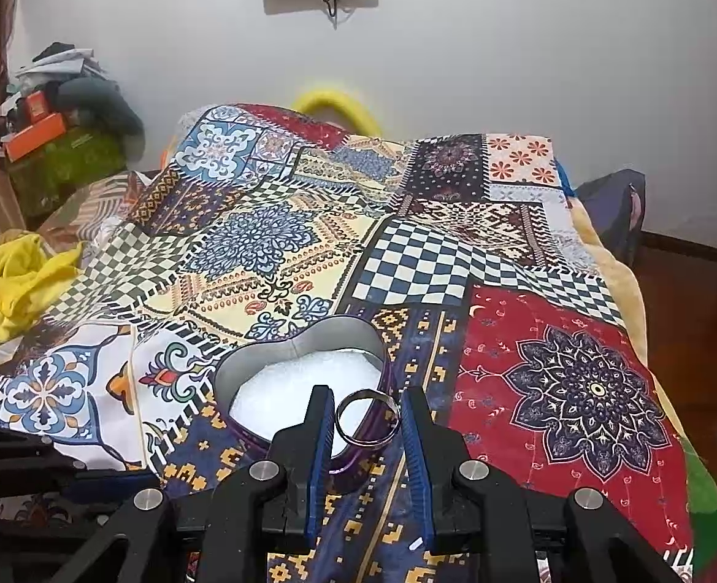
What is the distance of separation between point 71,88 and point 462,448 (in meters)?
1.81

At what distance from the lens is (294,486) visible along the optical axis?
7.3 cm

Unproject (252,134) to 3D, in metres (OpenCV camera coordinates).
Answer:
(-0.181, -0.269, 0.592)

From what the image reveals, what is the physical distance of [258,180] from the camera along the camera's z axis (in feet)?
1.85

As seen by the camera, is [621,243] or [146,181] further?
[621,243]

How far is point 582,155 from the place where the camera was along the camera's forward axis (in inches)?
47.31

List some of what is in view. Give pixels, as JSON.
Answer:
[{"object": "tools", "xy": [364, 428]}]

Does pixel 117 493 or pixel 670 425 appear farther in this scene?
pixel 670 425

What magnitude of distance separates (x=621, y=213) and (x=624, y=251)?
137mm

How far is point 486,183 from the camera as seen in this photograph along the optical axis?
22.97 inches

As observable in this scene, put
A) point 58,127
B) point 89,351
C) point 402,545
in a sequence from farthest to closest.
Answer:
point 58,127 > point 89,351 > point 402,545

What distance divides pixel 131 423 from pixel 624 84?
1599 mm

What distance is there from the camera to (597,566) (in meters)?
0.04

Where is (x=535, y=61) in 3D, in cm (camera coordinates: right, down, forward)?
(60.5, -80.0, 103.1)

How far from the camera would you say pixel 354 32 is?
1101 mm

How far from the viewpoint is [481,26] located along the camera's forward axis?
39.36 inches

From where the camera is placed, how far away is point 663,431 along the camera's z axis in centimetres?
16.6

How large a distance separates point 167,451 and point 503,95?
1.38 metres
